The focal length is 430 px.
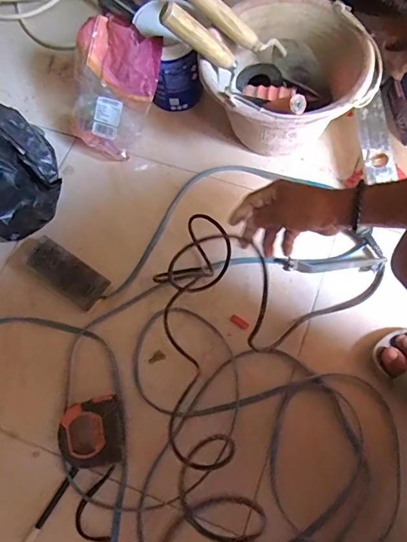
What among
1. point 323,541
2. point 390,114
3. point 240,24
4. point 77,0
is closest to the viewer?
point 323,541

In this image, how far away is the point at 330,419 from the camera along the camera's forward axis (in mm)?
598

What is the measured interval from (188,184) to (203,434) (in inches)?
15.72

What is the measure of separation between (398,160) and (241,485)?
572 mm

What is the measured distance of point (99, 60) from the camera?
2.164 ft

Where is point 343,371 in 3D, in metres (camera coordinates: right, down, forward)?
(0.199, 0.144, 0.610)

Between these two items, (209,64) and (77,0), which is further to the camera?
(77,0)

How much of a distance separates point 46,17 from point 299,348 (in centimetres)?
80.8

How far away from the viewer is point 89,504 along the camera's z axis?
57.0 cm

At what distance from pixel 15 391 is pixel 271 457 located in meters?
0.378

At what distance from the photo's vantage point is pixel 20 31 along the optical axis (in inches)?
33.94

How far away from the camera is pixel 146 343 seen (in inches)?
25.49

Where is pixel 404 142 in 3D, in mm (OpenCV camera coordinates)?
(344, -220, 733)

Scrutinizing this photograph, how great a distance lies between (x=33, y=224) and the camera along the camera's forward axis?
684mm

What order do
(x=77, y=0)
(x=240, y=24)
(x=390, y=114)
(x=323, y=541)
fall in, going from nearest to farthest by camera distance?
(x=323, y=541) → (x=240, y=24) → (x=390, y=114) → (x=77, y=0)

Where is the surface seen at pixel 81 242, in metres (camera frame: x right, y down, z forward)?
(-0.201, -0.046, 0.705)

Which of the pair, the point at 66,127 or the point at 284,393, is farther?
the point at 66,127

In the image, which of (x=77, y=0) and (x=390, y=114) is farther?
(x=77, y=0)

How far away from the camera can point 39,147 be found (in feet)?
2.298

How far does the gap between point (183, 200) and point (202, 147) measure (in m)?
0.115

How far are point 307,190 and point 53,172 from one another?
0.441 metres

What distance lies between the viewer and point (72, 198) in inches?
29.22

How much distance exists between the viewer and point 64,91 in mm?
805
